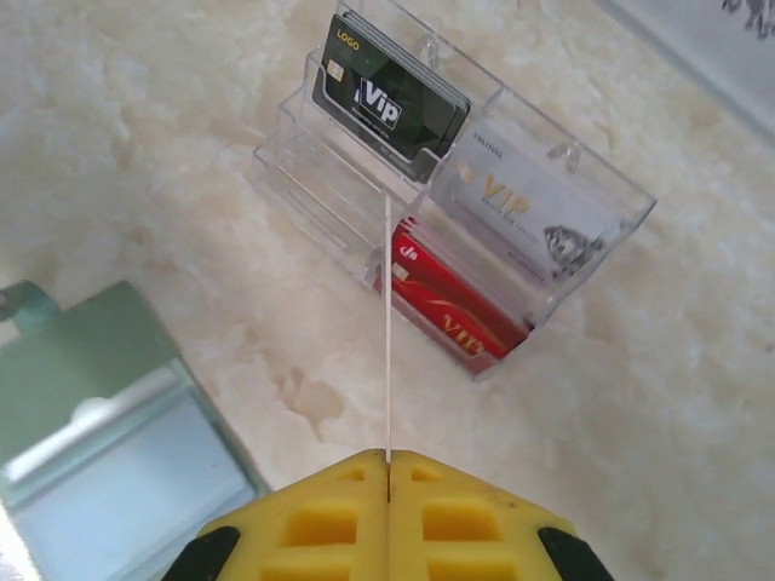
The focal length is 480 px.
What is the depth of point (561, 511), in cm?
27.3
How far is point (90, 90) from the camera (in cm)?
32.5
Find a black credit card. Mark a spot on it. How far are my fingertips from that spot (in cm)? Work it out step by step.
Where the fingertips would meet: at (390, 475), depth ~ 9.3 cm
Black credit card: at (402, 109), depth ~ 25.6 cm
Forward = object depth - fingertip depth = 25.6 - 9.3 = 16.3 cm
Right of the fingertips ~ 0.7 cm
Down from the fingertips ~ -13.6 cm
Straight-line distance = sqrt(forward**2 + right**2 + down**2) = sqrt(16.3**2 + 0.7**2 + (-13.6)**2) = 21.2 cm
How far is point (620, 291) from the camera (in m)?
0.331
